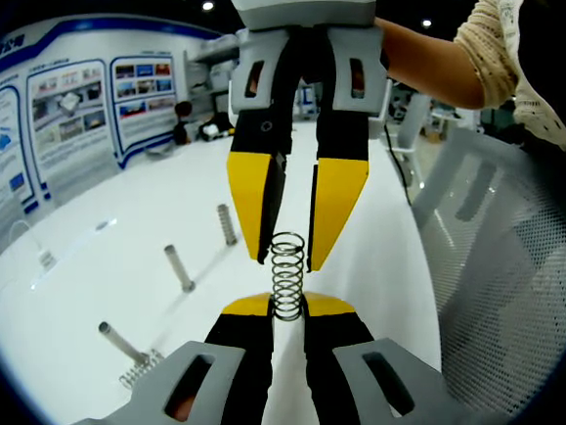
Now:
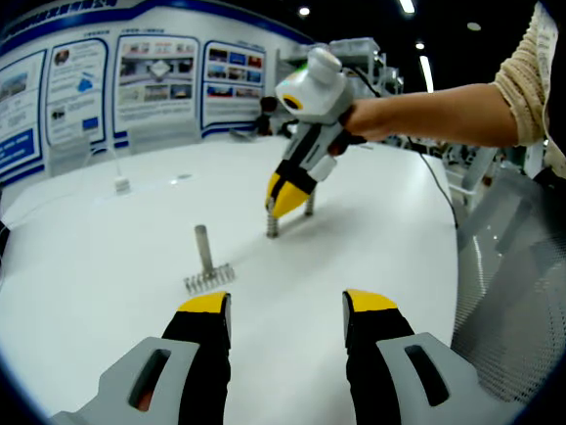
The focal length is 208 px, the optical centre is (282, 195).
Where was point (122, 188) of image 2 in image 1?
[48, 261]
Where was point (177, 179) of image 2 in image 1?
[97, 230]
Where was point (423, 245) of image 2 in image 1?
[379, 243]
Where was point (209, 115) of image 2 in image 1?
[127, 136]
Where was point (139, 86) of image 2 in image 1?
[53, 126]
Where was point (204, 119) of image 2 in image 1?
[123, 143]
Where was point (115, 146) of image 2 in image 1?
[45, 198]
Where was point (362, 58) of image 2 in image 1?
hidden
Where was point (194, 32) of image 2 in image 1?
[98, 53]
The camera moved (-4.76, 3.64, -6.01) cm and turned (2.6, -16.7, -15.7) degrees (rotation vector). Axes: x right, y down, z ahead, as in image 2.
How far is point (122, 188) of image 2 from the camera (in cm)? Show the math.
In image 1: (48, 261)
Lens distortion: too large to triangulate
Depth ≈ 35.5 cm
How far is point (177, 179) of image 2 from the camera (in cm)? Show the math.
In image 1: (97, 230)
Lens distortion: too large to triangulate
Depth ≈ 47.9 cm
